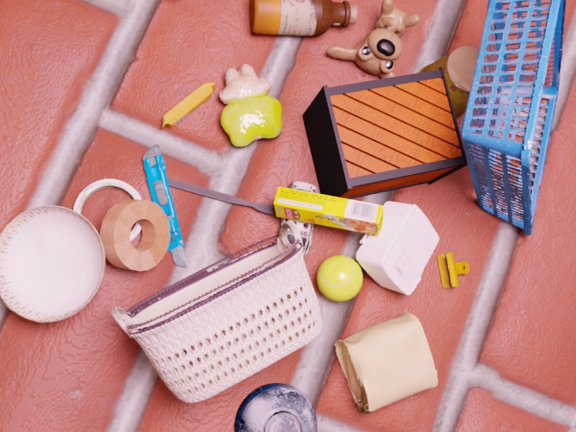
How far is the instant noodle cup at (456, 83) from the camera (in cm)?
107.8
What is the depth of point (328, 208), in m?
0.971
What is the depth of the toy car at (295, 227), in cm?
102.8
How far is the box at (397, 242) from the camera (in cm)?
103.6
